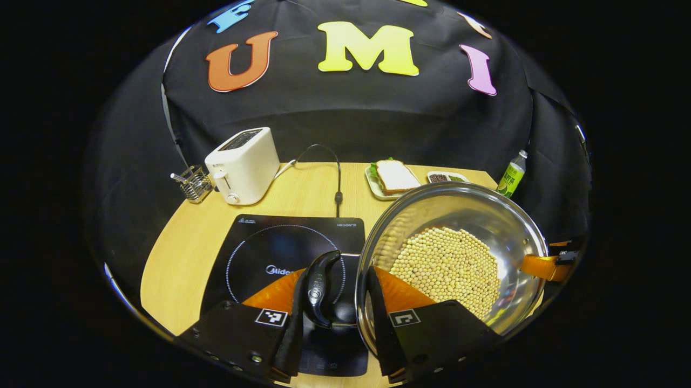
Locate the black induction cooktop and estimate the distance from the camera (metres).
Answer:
(270,245), 0.255 metres

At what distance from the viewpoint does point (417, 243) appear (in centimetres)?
20.9

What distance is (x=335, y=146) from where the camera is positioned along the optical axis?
595mm

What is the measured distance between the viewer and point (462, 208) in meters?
0.206

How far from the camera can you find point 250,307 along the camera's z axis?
6.4 cm

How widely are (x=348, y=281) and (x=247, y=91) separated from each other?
66.8 cm

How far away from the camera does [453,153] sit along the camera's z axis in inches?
23.51

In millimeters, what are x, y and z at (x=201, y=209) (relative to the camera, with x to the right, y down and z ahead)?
(-406, 44, 363)

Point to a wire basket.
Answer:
(194, 183)

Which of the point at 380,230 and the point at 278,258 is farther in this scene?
the point at 278,258

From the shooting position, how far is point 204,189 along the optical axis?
0.399 meters

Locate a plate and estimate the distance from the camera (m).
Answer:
[377,189], 0.438 m

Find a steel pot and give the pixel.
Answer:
[486, 213]

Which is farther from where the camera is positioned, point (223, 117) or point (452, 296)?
point (223, 117)

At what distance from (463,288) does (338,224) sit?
23.3cm

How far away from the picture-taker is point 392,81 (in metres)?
0.429

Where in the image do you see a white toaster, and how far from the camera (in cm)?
[242,164], 31.9 cm

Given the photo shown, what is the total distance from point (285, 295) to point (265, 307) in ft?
0.069

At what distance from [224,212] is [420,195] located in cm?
43.7

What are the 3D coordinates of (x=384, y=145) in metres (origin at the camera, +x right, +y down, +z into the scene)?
(0.144, -0.211, 0.592)

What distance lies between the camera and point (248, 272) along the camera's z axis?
0.689 ft

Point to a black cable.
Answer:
[338,180]

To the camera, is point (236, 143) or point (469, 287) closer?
point (469, 287)
